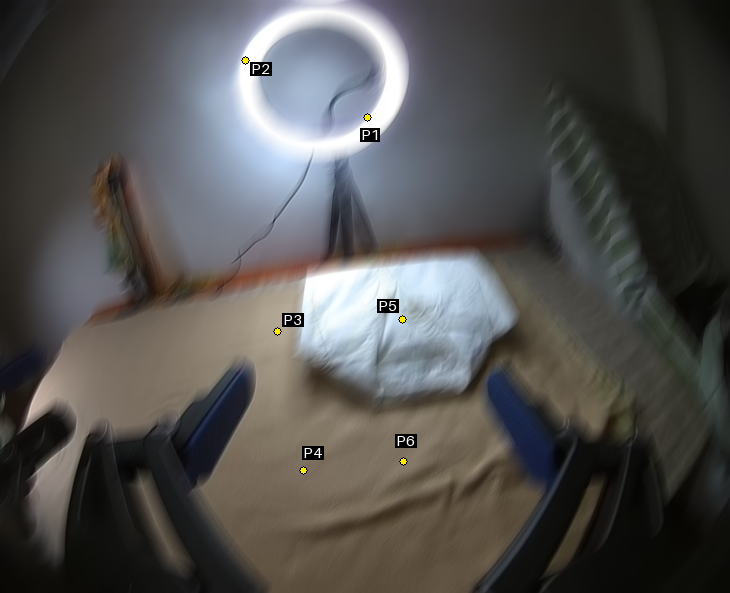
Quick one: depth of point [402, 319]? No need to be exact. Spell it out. Thirty-three centimetres
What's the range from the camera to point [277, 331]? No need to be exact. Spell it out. Thirty-eight centimetres
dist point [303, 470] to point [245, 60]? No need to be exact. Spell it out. Fifty-three centimetres
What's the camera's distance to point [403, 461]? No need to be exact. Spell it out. Twenty-two centimetres
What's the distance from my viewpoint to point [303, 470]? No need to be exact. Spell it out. Twenty-one centimetres
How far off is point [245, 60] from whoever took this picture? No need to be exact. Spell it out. Twenty-nine centimetres
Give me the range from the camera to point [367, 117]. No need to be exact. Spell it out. Thirty-six centimetres
